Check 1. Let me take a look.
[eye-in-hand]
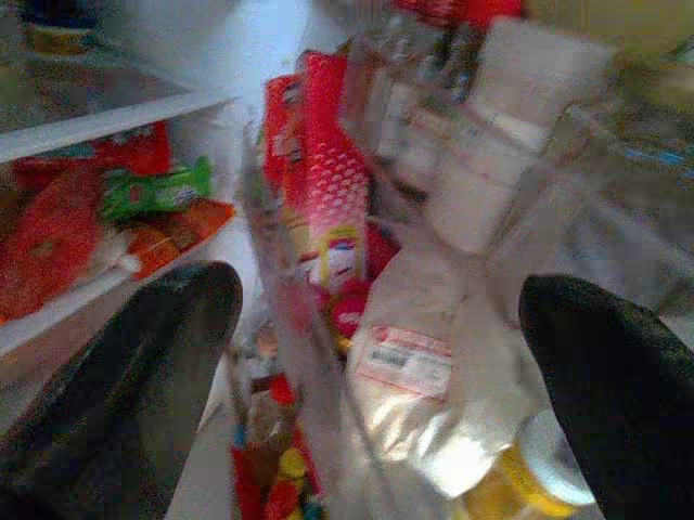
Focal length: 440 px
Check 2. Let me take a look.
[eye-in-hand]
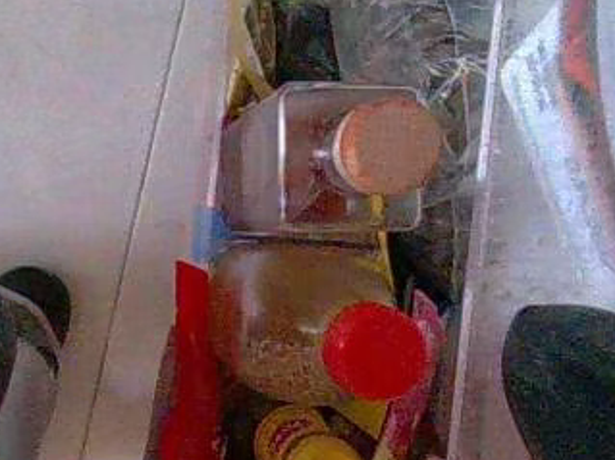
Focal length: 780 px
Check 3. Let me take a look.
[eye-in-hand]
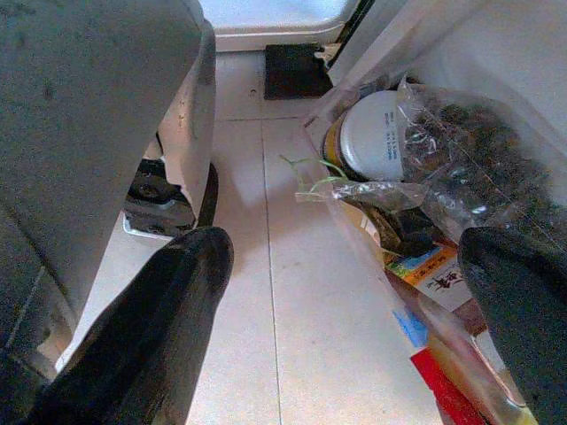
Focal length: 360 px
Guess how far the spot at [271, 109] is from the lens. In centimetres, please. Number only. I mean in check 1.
49.4
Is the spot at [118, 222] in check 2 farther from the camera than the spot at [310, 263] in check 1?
Yes
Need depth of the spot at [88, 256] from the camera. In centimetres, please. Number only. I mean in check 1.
56.1
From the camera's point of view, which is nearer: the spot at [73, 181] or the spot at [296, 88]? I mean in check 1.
spot at [296, 88]
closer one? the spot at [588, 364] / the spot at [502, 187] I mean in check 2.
spot at [588, 364]
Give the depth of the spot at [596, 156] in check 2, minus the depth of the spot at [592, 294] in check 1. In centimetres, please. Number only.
4.2
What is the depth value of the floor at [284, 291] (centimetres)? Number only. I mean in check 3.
54.2
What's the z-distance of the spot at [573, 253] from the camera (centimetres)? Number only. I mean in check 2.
12.6
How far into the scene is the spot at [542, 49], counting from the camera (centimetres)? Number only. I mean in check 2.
14.5
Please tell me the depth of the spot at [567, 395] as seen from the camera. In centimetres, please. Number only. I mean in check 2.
9.1
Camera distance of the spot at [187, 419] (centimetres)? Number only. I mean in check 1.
7.5
